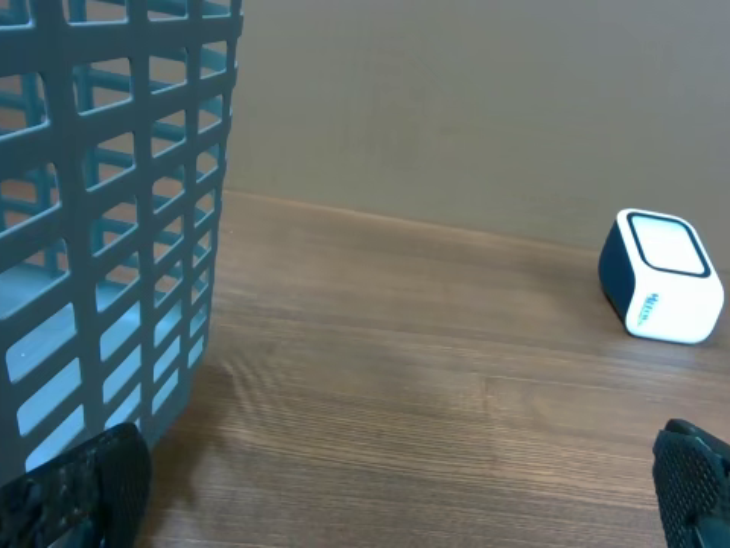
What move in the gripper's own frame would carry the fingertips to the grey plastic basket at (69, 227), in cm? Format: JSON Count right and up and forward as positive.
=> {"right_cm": -9.5, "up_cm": 2.3, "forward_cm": 6.1}
